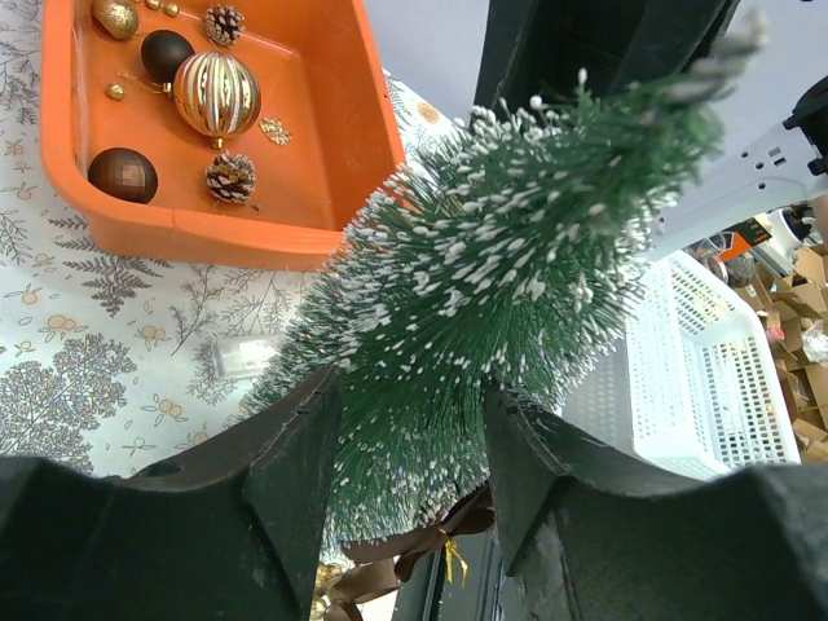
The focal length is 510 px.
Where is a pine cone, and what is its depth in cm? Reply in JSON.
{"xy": [230, 175], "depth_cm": 44.2}
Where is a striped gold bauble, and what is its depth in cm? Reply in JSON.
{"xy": [216, 93], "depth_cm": 44.3}
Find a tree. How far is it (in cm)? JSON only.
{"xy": [489, 264], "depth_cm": 12.8}
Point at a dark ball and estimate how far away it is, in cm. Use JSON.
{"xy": [122, 174], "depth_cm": 38.0}
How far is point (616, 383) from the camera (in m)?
0.715
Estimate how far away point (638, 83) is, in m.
0.168
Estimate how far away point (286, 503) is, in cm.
8.8
